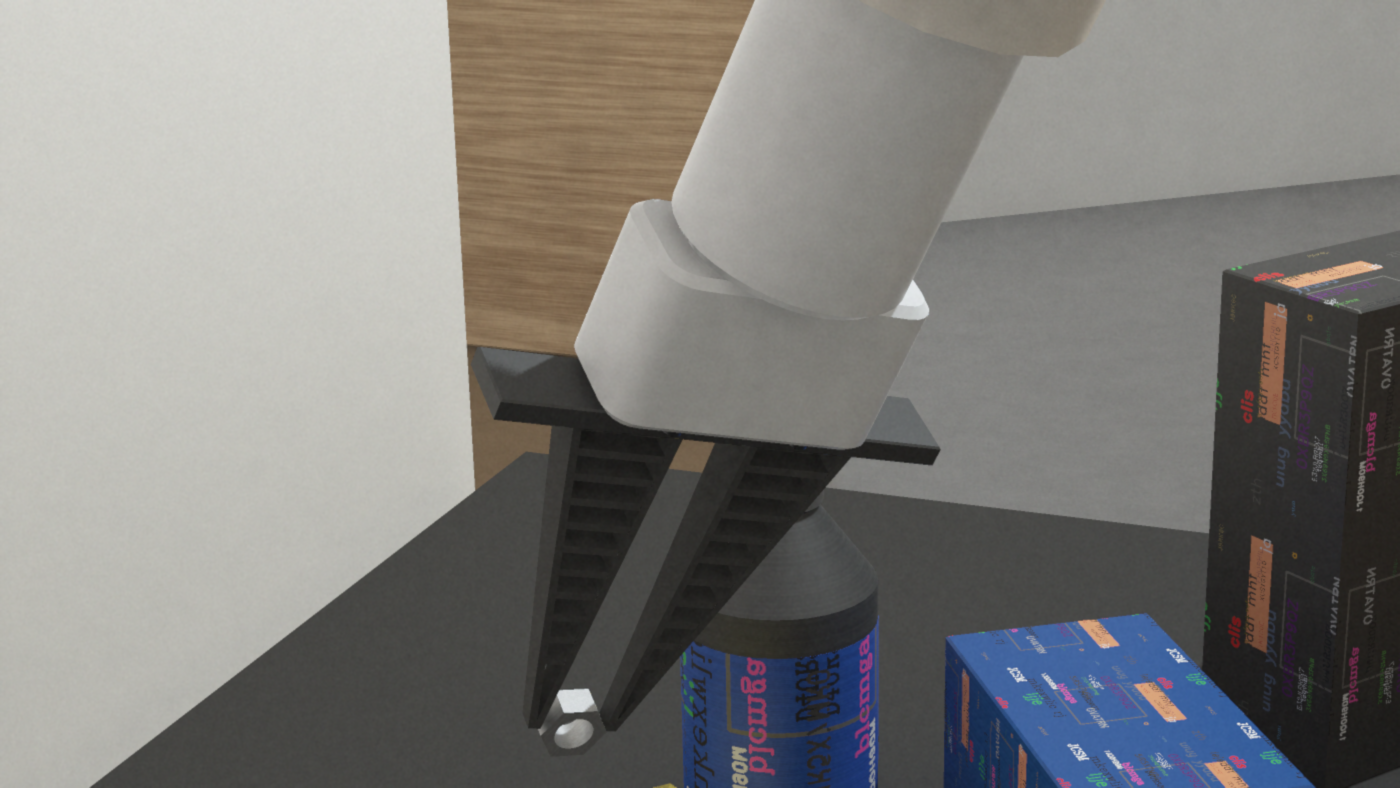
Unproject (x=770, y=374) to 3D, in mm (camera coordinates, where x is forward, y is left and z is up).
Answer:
(542, -16, 4)

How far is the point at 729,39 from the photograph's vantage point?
3.024 m

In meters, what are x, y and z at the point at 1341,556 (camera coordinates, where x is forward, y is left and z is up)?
(0.790, -0.215, -0.054)

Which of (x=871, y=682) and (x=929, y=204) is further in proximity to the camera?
(x=871, y=682)

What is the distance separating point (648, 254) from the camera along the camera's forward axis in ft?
1.727

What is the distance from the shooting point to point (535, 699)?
1.987 ft

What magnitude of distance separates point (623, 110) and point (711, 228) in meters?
2.615

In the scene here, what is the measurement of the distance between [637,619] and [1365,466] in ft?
1.044

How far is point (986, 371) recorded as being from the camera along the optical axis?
10.359 ft

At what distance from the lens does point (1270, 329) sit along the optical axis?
0.798 m

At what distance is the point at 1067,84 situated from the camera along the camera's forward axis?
3881mm

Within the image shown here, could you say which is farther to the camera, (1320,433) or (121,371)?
(121,371)

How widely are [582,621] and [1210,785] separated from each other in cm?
20.6

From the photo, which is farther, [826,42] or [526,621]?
[526,621]

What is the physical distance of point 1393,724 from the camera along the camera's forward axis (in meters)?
0.830

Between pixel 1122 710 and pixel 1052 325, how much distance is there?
8.691ft

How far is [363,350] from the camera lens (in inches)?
42.34
